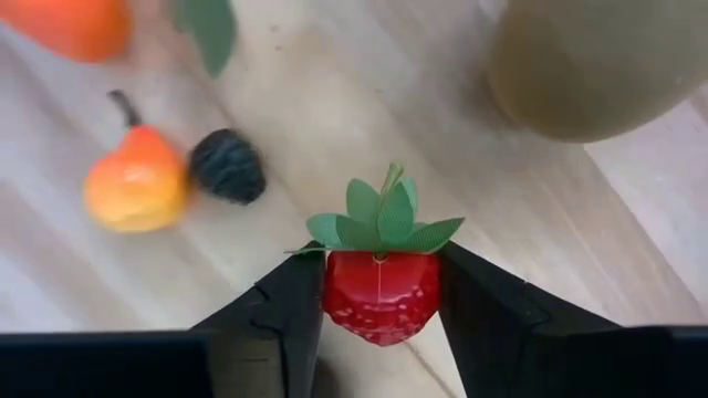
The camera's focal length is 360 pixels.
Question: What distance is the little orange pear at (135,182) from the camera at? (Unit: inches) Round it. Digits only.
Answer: 4

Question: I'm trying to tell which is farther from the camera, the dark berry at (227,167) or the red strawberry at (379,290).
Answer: dark berry

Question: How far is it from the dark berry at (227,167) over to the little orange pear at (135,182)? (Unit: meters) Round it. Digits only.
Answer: 0.03

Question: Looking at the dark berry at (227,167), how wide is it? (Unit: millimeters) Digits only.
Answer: 26

